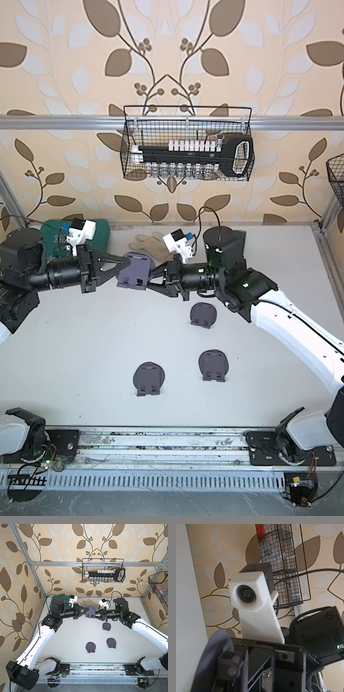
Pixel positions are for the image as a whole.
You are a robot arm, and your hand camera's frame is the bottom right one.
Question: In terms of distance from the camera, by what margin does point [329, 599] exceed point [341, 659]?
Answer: 0.468m

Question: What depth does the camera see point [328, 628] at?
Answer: 0.260m

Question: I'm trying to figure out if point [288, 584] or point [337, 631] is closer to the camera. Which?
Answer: point [337, 631]

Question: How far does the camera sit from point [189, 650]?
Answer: 0.619m

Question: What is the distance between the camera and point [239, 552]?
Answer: 0.787m

